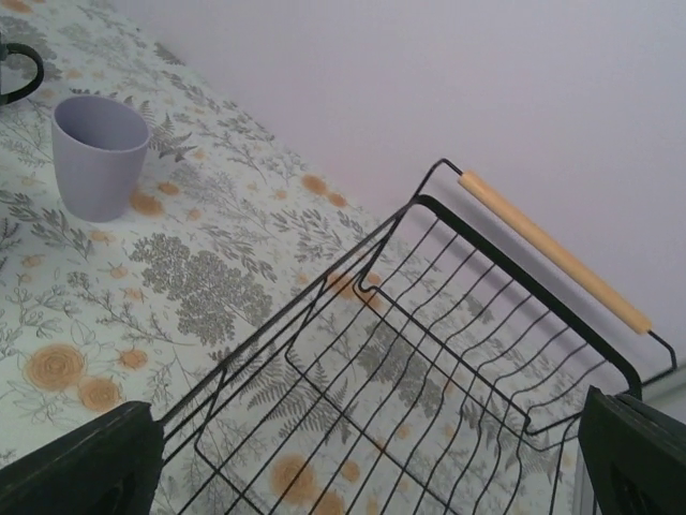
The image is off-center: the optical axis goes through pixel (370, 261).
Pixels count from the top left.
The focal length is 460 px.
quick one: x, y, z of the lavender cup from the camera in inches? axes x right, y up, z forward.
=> (-10.2, 4.9, 17.4)
